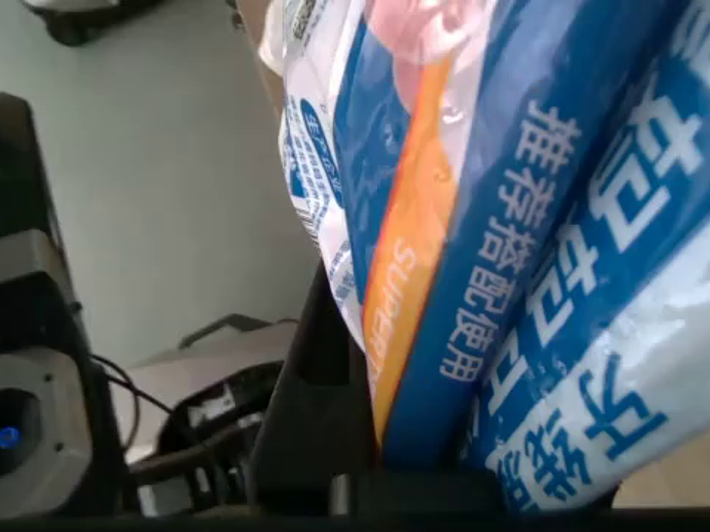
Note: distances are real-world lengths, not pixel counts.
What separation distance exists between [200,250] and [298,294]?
29.4 centimetres

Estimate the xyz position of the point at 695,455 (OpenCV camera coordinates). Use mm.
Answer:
(235, 131, 332)

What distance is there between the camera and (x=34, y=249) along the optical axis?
39.4 cm

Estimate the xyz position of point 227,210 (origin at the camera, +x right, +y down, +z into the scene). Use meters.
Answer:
(-0.345, -0.151, 1.308)

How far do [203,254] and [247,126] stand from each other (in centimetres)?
43.4

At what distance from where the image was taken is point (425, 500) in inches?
2.41

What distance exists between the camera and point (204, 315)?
118.6 cm

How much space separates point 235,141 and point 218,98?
0.632 ft

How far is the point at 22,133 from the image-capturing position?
46.5 cm

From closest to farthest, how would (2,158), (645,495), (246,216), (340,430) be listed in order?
(340,430), (645,495), (2,158), (246,216)

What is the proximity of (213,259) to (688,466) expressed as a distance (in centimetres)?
110.1

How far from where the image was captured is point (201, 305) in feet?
3.909

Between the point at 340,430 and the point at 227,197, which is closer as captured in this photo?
the point at 340,430

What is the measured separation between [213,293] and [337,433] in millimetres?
1185

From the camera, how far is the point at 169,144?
4.680 ft

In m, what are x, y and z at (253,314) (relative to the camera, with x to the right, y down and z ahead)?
(-0.244, 0.116, 1.171)

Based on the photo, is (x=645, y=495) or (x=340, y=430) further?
(x=645, y=495)

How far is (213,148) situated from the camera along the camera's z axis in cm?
140.7

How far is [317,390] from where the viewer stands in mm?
76

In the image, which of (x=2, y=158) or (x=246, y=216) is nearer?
(x=2, y=158)

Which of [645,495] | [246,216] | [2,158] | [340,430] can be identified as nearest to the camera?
[340,430]

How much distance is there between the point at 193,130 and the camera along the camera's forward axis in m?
1.443

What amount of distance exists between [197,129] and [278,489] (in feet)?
4.983
